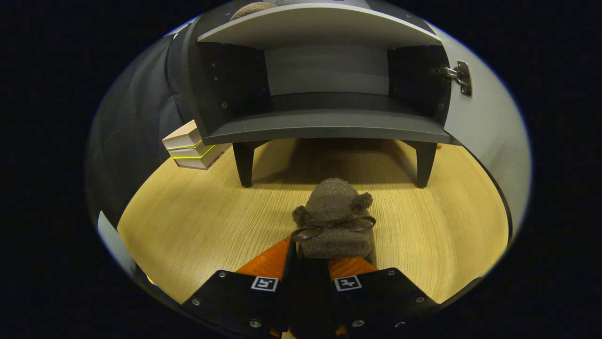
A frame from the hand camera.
Prompt: What distance separates the point at (x=375, y=208) from the camera? In millimetres, please.
Response: Roughly 196 millimeters

Prompt: Seen from the camera, which is farther off, the point at (x=351, y=108) or the point at (x=396, y=129)?
Response: The point at (x=351, y=108)

Prompt: Give me the depth of the open cabinet @ (x=324, y=125). In millimetres, please.
Response: Roughly 145 millimeters

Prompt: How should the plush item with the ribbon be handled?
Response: Grip it gently around its body.

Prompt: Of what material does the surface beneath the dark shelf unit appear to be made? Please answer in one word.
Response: Wood

Prompt: Work out how much farther the point at (x=243, y=116) lies from the camera than the point at (x=410, y=133) does. In millimetres, please.
Response: Roughly 76 millimeters

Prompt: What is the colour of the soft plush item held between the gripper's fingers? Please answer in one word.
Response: Brown

